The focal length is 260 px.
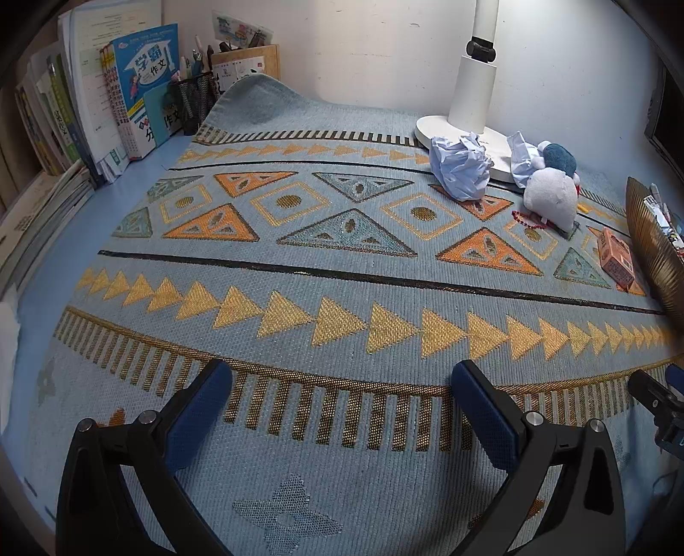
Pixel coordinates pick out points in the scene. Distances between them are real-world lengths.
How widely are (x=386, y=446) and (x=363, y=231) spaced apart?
126 mm

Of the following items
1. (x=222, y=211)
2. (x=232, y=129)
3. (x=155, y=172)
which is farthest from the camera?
(x=232, y=129)

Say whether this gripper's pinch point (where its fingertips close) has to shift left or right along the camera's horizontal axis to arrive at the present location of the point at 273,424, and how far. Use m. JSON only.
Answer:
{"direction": "left", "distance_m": 0.028}

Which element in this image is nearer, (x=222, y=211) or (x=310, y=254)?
(x=310, y=254)

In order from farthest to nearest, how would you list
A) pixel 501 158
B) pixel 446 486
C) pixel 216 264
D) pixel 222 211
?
pixel 501 158 → pixel 222 211 → pixel 216 264 → pixel 446 486

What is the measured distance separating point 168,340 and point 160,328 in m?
0.01

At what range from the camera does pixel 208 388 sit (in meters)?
0.09

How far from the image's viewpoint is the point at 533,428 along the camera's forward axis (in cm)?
5.4

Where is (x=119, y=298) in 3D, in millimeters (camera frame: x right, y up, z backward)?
(-153, -8, -135)

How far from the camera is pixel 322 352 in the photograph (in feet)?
0.39

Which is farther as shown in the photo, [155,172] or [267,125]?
[267,125]

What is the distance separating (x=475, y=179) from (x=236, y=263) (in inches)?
7.16

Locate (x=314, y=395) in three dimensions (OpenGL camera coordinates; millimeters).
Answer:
(-11, -47, -107)

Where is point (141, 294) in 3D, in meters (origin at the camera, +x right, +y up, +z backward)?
(-0.130, -0.006, -0.137)

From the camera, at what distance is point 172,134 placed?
12.83 inches

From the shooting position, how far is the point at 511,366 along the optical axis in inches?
4.36

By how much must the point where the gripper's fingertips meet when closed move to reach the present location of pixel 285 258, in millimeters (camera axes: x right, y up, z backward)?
(-31, 51, -23)

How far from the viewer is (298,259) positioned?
0.15m

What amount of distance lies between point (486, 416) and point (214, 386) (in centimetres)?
10.2

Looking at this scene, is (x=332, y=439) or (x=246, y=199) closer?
(x=332, y=439)

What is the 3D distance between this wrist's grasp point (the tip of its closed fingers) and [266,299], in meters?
0.05

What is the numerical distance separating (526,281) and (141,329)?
0.24 metres

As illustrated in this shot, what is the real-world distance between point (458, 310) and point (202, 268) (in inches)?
6.04

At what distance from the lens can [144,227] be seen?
0.586 feet

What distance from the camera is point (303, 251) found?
157mm

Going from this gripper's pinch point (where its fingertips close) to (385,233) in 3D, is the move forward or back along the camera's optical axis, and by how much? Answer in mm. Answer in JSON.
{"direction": "forward", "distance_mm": 36}

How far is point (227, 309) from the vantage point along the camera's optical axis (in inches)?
5.21
